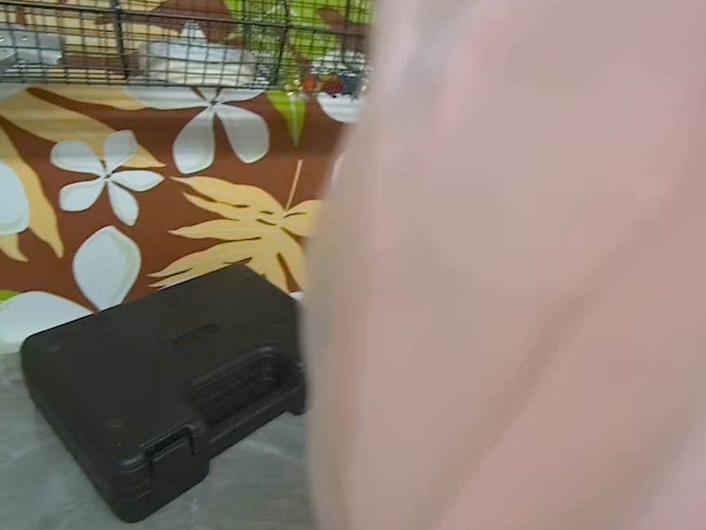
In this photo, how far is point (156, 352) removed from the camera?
1.596ft

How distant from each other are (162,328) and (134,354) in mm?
40

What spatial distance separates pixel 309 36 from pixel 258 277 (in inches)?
9.91

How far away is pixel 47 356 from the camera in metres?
0.472

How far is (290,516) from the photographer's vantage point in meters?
0.436

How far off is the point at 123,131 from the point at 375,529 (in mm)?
506

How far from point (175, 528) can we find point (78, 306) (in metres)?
0.297

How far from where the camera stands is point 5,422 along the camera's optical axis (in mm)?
497

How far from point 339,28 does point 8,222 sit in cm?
38.2

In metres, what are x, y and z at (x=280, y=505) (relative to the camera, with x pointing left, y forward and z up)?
(0.056, 0.443, -0.182)

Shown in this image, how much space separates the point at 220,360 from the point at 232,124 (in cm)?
25.0

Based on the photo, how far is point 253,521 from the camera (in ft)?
1.407

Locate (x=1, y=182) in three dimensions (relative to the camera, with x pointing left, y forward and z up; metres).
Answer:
(0.327, 0.537, 0.073)

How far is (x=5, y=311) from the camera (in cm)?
59.3

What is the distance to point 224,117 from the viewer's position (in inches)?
23.28

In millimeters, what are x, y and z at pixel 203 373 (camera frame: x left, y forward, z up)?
(124, 469, -86)

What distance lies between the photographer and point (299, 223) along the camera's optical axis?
687 mm

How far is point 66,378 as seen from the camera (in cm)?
45.3
